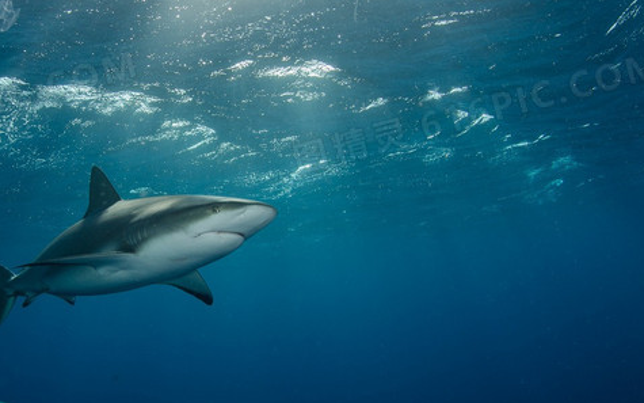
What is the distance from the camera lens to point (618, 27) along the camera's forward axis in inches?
571

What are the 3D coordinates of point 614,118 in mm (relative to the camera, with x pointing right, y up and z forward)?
(12088, 3417, 22623)

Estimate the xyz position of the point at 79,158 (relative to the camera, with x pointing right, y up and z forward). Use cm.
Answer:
(-1012, 182, 1756)

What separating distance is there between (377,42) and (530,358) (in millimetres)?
59180

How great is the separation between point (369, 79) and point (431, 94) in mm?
2753

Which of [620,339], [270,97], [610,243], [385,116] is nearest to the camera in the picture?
[270,97]

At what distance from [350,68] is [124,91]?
6896 mm

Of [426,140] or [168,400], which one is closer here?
[426,140]

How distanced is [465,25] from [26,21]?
10720 mm

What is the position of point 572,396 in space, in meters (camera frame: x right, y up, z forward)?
(16.12, -13.13, 33.41)

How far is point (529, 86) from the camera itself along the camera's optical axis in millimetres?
17345

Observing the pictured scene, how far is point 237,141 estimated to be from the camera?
1864cm

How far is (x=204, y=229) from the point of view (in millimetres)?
2793

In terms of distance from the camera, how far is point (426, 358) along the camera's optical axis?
238 ft

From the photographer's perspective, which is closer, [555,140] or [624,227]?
[555,140]

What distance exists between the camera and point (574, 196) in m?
39.9

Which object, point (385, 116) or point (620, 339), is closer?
point (385, 116)

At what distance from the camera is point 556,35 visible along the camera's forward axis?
14.4 m

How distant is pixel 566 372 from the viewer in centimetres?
4409

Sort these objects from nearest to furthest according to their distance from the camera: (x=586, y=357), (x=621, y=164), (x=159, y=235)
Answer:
1. (x=159, y=235)
2. (x=621, y=164)
3. (x=586, y=357)

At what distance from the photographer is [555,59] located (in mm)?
15759

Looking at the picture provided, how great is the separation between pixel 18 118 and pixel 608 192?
134 feet

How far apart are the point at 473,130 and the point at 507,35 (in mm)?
7578
